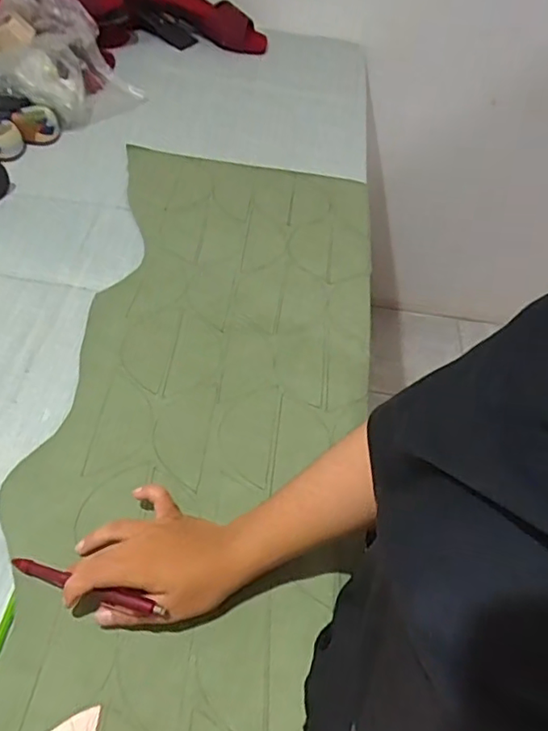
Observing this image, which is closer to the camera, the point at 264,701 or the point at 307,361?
the point at 264,701

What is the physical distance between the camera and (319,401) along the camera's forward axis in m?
0.60

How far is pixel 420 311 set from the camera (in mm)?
1765

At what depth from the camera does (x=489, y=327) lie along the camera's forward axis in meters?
1.78

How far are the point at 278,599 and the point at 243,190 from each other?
1.752 ft

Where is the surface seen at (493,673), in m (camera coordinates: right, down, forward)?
(0.068, 0.095, 0.187)

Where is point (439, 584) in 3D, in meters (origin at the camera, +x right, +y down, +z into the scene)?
(0.061, 0.080, 0.219)

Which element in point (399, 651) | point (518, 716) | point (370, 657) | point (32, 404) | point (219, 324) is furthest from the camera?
point (219, 324)

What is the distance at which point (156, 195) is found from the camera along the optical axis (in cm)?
79.7

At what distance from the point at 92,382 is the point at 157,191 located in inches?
12.86

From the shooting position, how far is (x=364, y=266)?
0.74 m

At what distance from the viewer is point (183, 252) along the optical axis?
72.8 centimetres

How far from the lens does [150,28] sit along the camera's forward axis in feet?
3.51

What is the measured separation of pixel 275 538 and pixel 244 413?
185 millimetres

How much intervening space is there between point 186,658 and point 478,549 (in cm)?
33.1

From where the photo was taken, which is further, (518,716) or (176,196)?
(176,196)

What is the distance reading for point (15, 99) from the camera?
812 mm

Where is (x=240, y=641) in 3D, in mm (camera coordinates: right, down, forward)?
(-26, 215, 471)

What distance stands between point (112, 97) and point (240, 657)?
828 millimetres

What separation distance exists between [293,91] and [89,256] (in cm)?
54.1

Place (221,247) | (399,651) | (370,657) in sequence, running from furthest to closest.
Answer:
(221,247) > (370,657) > (399,651)

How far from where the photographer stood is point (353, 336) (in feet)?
2.19

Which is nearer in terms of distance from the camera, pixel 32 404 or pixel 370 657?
pixel 370 657
